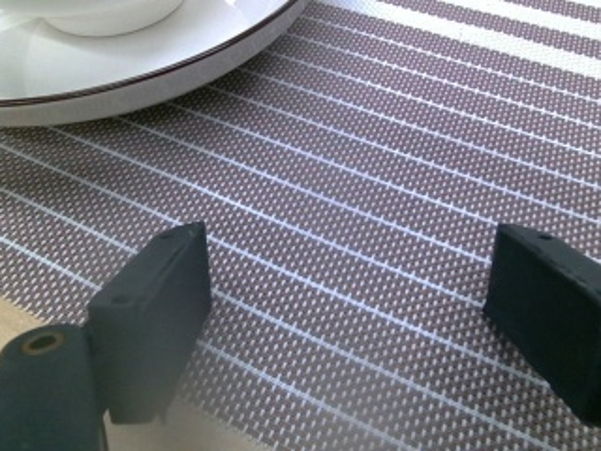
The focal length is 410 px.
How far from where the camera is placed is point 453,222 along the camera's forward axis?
0.116m

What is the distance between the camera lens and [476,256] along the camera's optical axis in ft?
0.364

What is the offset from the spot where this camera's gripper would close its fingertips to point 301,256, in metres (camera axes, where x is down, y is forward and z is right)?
(0.002, 0.001, -0.012)

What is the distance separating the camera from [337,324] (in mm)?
103

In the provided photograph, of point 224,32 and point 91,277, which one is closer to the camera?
point 91,277

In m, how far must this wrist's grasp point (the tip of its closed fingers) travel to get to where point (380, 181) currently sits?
0.026

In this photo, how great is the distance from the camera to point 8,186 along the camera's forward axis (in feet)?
0.417

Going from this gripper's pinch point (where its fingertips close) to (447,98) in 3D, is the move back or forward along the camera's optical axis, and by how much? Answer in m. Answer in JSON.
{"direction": "forward", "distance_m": 0.028}

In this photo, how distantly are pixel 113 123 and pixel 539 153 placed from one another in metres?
0.140

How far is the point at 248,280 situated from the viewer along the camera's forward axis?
0.360 ft

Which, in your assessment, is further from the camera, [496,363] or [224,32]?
[224,32]

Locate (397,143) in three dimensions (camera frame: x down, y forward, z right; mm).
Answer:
(-26, 131, 31)

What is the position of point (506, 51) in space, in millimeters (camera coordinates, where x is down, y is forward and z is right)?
(-66, 151, 78)

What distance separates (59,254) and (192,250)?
0.185 feet

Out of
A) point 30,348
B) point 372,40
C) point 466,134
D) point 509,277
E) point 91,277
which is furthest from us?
point 372,40

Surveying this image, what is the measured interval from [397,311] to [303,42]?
0.357 feet

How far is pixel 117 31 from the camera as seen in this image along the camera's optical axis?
0.483ft

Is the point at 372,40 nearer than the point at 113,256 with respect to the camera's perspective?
No

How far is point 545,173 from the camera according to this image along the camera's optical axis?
124mm

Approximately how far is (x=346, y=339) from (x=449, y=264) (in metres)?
0.035

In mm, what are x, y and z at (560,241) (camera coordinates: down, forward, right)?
(3, 77, 50)

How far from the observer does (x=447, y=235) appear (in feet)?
0.375

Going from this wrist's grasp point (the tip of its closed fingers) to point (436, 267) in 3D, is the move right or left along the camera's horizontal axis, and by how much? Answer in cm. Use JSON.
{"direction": "right", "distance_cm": 2.5}

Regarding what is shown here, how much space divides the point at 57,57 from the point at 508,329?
16.5 centimetres

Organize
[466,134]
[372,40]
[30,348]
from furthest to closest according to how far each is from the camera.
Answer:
[372,40] > [466,134] > [30,348]

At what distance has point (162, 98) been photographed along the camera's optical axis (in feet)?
0.375

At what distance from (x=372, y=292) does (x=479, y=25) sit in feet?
0.402
